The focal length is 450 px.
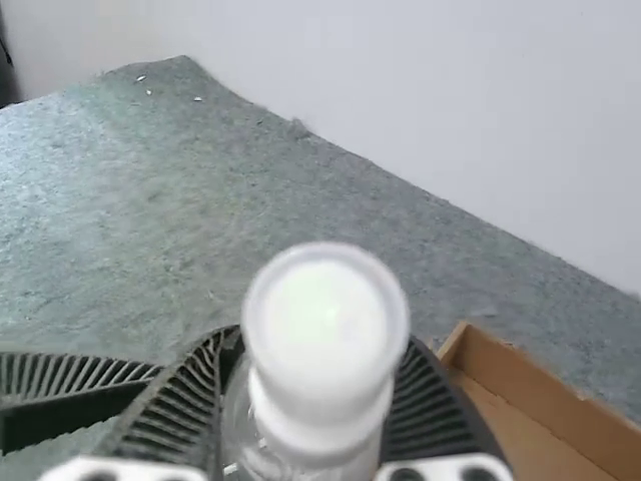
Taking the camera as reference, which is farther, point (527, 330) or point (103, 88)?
point (103, 88)

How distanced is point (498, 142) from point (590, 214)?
103 millimetres

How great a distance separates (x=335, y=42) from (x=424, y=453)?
0.449m

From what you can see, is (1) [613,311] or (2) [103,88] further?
(2) [103,88]

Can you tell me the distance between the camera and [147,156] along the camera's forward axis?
1.516 feet

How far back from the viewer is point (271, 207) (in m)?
0.429

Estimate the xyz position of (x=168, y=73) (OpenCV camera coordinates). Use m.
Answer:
(-0.206, -0.216, 0.582)

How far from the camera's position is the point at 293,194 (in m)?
0.445

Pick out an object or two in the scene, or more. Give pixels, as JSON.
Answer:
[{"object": "clear bottle", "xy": [323, 320]}]

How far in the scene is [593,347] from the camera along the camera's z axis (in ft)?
1.190

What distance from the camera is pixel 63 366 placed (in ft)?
0.496

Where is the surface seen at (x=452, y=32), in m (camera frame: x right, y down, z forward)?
(0.105, -0.179, 0.388)

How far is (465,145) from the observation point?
0.436 m

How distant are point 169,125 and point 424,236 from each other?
30.4 centimetres

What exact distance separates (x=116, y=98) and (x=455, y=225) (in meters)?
0.414

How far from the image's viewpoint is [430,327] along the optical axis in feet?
1.186

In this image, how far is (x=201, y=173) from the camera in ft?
1.486
